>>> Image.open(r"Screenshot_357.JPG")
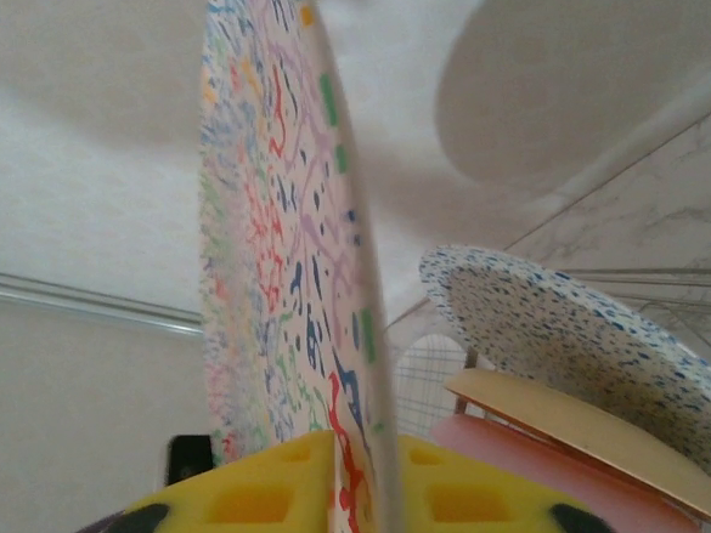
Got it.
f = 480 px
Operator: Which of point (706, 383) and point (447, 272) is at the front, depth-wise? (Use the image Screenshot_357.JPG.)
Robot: point (706, 383)
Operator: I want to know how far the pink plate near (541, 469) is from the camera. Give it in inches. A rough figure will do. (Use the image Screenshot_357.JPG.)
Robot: 11
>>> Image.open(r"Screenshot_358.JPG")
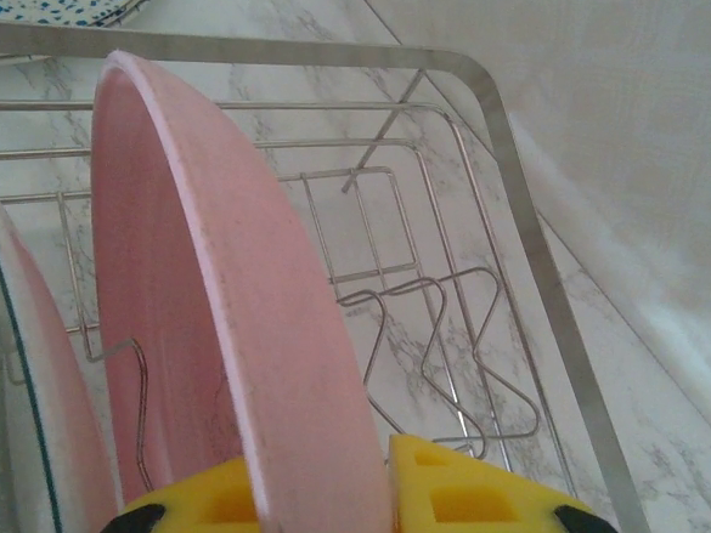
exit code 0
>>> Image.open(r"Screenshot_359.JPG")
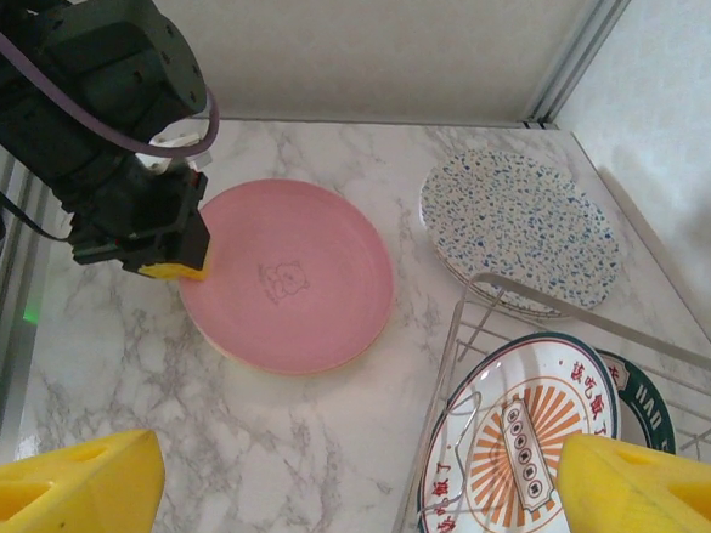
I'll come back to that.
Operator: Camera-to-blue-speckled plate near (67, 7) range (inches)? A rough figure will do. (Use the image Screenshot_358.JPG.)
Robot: 10
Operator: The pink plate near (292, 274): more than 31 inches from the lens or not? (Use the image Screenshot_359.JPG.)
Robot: Nope.
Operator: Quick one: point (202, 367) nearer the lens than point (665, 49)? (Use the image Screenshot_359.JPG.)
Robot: Yep.
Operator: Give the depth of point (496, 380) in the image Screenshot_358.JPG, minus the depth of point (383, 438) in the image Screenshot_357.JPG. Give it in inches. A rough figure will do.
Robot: 10
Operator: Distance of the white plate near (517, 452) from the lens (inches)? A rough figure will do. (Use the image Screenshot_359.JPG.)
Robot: 13
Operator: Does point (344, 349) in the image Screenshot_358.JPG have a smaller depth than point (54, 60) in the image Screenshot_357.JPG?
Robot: Yep.
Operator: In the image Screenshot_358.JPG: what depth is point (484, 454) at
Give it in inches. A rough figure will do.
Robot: 12
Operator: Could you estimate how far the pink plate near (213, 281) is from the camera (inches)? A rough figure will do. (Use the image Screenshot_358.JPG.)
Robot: 2
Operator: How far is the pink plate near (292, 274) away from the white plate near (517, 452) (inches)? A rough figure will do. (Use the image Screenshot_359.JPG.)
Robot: 10
